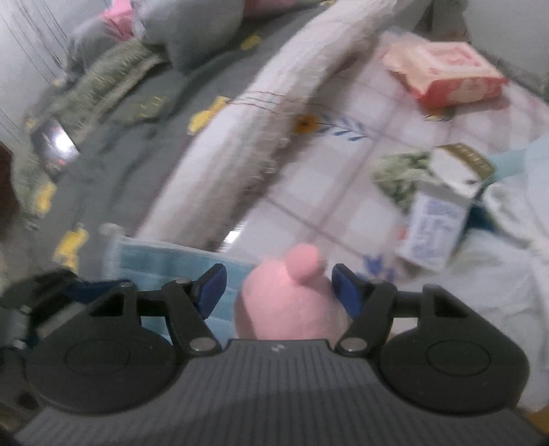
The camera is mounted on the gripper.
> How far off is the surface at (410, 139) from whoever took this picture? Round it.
around 0.28 m
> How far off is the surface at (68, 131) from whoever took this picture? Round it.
around 0.36 m
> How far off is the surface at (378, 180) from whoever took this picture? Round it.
around 0.24 m
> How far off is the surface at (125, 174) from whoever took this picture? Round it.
around 0.28 m
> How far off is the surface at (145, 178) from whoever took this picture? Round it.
around 0.26 m
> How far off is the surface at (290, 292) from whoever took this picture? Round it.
around 0.12 m
